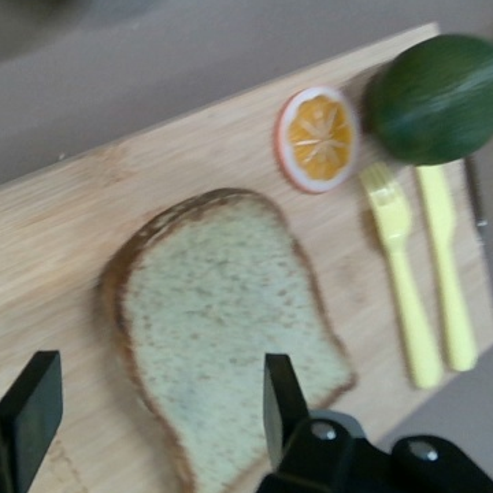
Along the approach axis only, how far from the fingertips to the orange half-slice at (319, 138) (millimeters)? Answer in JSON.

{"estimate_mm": 138}

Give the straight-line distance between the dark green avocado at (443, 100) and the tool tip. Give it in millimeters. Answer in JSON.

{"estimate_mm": 196}

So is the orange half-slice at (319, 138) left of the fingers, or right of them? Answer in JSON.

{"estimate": "right"}

